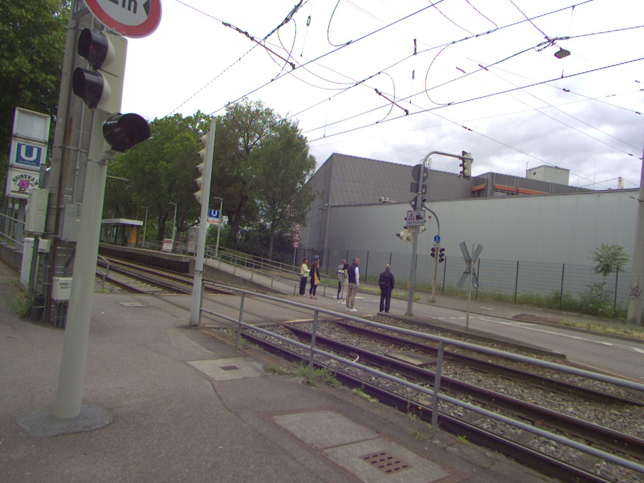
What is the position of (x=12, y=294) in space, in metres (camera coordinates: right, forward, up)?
(-4.94, 6.68, -0.83)

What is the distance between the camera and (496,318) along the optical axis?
1759 cm

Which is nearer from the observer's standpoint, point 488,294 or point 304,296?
point 304,296

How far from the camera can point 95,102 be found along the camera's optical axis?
9.62 feet

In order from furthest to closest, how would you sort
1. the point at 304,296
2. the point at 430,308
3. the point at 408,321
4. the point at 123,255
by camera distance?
the point at 123,255
the point at 430,308
the point at 304,296
the point at 408,321

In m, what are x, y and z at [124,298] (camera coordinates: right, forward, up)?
(-5.70, 11.87, -1.59)

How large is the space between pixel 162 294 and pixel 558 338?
1407 centimetres

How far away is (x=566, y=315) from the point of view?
19.9m

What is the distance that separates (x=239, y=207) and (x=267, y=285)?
2302 centimetres

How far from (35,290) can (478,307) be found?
2015cm

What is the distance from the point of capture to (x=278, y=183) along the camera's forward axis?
33.6 m

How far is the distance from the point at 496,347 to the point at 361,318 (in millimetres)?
4117

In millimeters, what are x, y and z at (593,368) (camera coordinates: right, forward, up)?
(5443, 7551, -2442)

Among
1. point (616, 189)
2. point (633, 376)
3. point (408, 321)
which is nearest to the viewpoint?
point (633, 376)

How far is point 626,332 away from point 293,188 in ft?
85.5

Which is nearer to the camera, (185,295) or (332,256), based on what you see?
(185,295)

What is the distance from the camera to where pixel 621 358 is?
9.61 metres

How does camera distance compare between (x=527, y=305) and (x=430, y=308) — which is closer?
(x=430, y=308)

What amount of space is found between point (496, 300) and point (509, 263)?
13.3 feet

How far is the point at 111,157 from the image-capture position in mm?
3126

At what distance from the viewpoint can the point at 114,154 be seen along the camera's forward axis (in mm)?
3034

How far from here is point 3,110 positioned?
17.1m

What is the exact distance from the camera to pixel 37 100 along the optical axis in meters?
16.9
